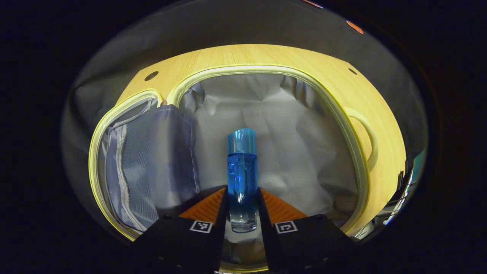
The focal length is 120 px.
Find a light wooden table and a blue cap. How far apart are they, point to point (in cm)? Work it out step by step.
Light wooden table: at (243, 54), depth: about 30.8 cm
Blue cap: at (242, 142), depth: about 14.0 cm
Offset in the image plane: about 31.7 cm
Depth offset = 30.8 - 14.0 = 16.8 cm
Straight-line distance = sqrt(offset in the image plane^2 + depth offset^2) = sqrt(31.7^2 + 16.8^2) = 35.9 cm
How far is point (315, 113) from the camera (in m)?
0.176
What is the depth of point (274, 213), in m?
0.085
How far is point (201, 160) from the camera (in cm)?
16.2
